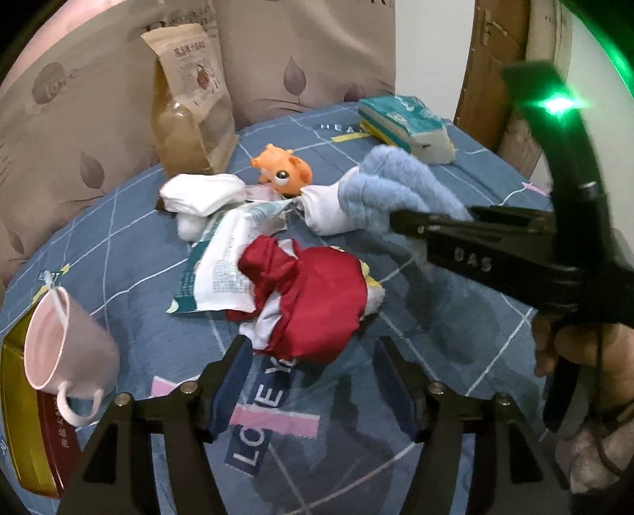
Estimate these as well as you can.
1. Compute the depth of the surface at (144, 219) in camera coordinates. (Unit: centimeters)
It's roughly 27.7cm from the lens.
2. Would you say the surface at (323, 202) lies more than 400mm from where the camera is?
no
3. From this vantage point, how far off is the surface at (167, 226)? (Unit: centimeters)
The camera is 26.5cm from the surface at (167, 226).
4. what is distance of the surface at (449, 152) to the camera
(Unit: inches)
Maybe 11.9in.
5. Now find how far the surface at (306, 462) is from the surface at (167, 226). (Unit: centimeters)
roughly 29.3cm
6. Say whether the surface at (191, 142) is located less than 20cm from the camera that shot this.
no
